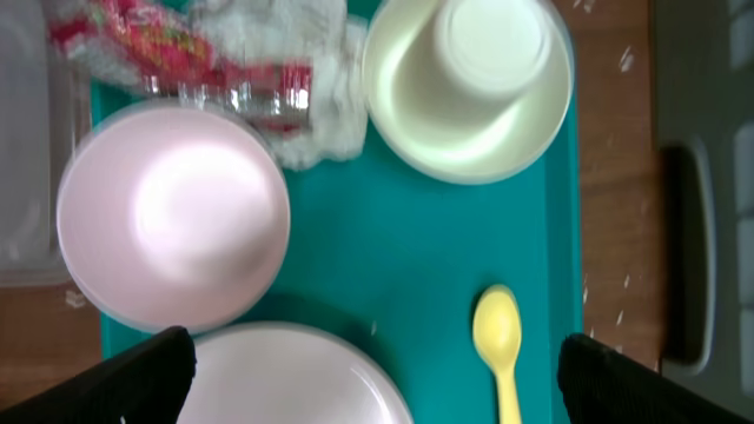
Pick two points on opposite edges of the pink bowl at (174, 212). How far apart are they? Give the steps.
Real span ≈ 11.9 cm
Opposite edges: (56, 213), (288, 219)
Span in the image = √((288 − 56)² + (219 − 213)²) = 232 px
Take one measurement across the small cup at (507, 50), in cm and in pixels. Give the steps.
Real span ≈ 5.3 cm
Opposite edges: (436, 50), (549, 50)
Span in the image = 549 − 436 = 113 px
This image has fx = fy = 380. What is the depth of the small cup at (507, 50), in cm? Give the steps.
Depth = focal length × real span / span in the image = 380 × 5.3 / 113 = 17.8 cm
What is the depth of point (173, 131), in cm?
21.1
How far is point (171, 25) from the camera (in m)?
0.216
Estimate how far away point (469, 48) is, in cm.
17.1
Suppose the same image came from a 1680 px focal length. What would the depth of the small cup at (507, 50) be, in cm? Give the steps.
Depth = focal length × real span / span in the image = 1680 × 5.3 / 113 = 78.8 cm
